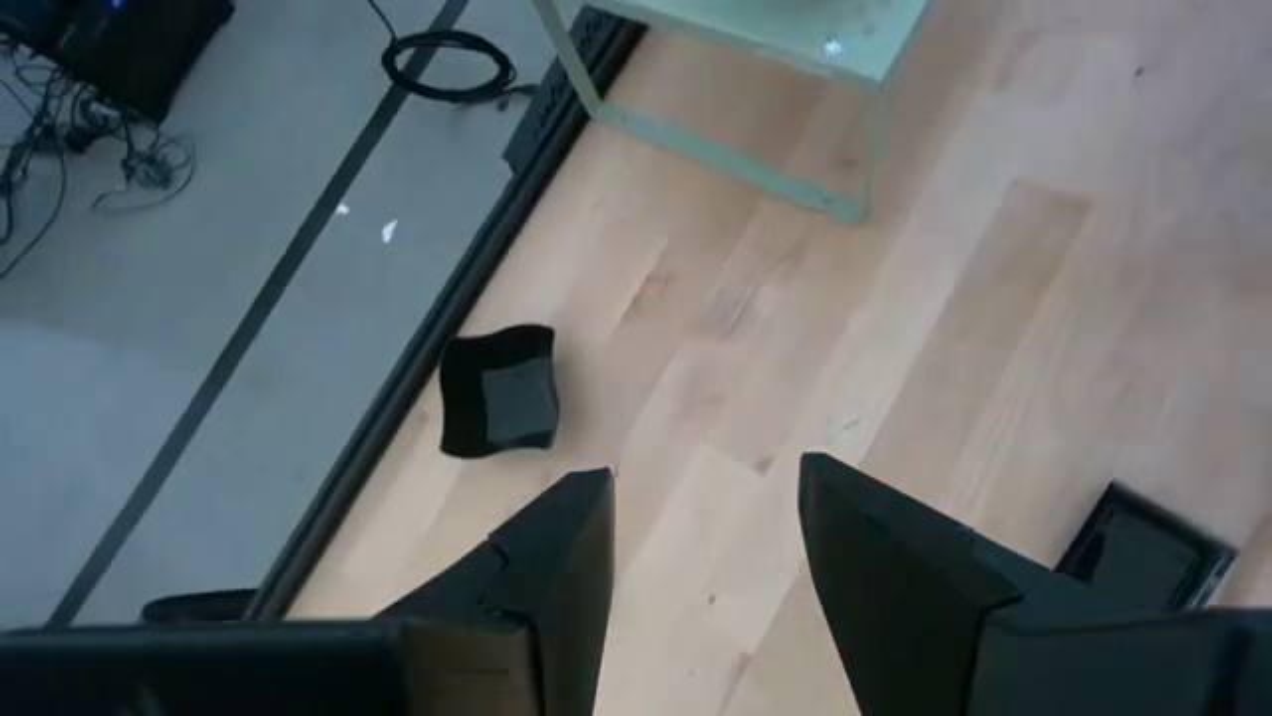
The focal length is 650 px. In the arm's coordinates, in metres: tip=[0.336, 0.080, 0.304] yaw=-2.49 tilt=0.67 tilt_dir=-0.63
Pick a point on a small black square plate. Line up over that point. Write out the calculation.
Small black square plate: pixel (1149, 563)
Going straight down, the gripper lands at: (768, 536)
Offset right in the image ≈ 0.202 m
Offset up in the image ≈ -0.017 m
Image right, in the arm's axes = (cos(yaw), sin(yaw)) = (cos(-2.49), sin(-2.49)) = (-0.795, -0.606)
Image up, in the arm's axes = (-sin(yaw), cos(yaw)) = (0.606, -0.795)
Move = offset right × image right + offset up × image up = 0.202 × (-0.795, -0.606) + (-0.017) × (0.606, -0.795) = (-0.171, -0.109) m
Target = tip + move = (0.336, 0.080) + (-0.171, -0.109) = (0.165, -0.029) m
Length of the move = √((-0.171)² + (-0.109)²) = 0.203 m
Lined up before the move (within 0.02 m)? 0.203 ≥ 0.02, so no
